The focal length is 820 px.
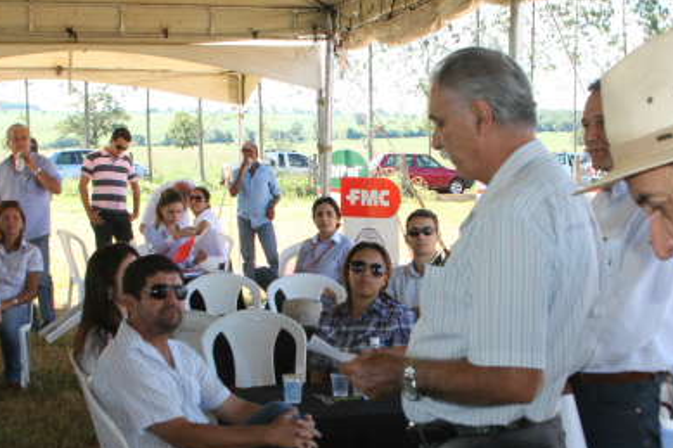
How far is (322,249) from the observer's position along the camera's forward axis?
6.25 meters

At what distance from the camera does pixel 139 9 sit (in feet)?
26.3

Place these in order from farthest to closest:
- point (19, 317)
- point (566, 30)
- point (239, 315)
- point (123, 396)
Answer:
point (566, 30), point (19, 317), point (239, 315), point (123, 396)

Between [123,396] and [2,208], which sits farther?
[2,208]

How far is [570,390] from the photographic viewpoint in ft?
6.75

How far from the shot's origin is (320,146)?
8770 mm

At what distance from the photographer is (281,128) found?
52007 mm

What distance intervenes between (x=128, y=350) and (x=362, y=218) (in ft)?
16.4

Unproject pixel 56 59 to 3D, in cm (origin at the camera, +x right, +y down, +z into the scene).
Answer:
(-387, -227, 1123)

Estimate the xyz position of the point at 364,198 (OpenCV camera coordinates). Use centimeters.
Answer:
(25, -24, 760)

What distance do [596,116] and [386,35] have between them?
4768 millimetres

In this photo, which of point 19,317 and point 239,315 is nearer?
point 239,315

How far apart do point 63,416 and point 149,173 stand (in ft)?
63.1

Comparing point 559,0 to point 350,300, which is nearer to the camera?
point 350,300

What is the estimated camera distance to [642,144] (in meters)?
0.92

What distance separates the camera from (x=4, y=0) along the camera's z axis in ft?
25.6

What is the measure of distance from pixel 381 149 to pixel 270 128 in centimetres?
1035

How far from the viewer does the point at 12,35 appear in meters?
7.94

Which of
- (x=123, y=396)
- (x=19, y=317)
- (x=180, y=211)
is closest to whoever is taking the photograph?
(x=123, y=396)

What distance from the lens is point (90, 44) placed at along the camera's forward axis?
8.07m

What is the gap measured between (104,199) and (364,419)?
5836mm

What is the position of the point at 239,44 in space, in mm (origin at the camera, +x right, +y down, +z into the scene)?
(-1015, -1882, 8526)

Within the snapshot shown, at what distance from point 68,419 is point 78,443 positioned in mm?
465
